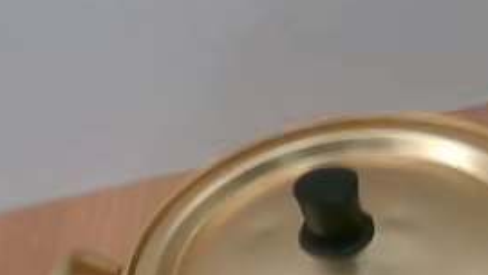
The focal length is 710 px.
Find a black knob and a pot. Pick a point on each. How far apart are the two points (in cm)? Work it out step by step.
Black knob: at (337, 225), depth ≈ 23.5 cm
Pot: at (244, 274), depth ≈ 24.7 cm
Gap in the image plane ≈ 3.6 cm
Depth gap = 24.7 - 23.5 = 1.2 cm
Distance = sqrt(gap in the image plane^2 + depth gap^2) = sqrt(3.6^2 + 1.2^2) = 3.8 cm
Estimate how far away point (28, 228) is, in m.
0.432
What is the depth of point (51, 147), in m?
0.433
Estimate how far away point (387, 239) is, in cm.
24.9
